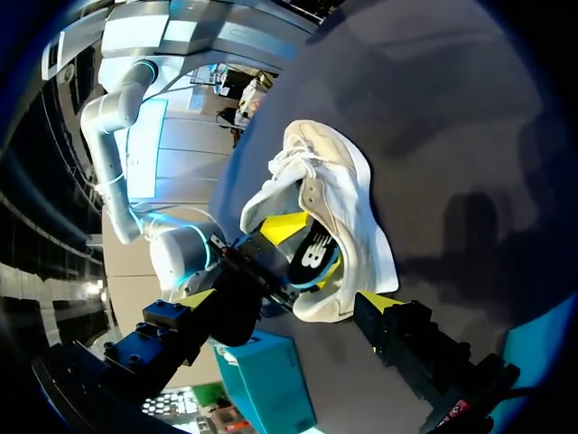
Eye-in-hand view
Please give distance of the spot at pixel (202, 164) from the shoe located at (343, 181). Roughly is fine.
Approximately 2568 millimeters.
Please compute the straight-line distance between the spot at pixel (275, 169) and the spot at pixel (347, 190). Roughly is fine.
Approximately 99 millimeters.
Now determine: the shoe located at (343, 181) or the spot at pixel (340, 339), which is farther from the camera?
The spot at pixel (340, 339).
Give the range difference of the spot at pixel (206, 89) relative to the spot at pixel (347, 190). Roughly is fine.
Approximately 2069 millimeters.
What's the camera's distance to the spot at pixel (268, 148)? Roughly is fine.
Approximately 454 millimeters.
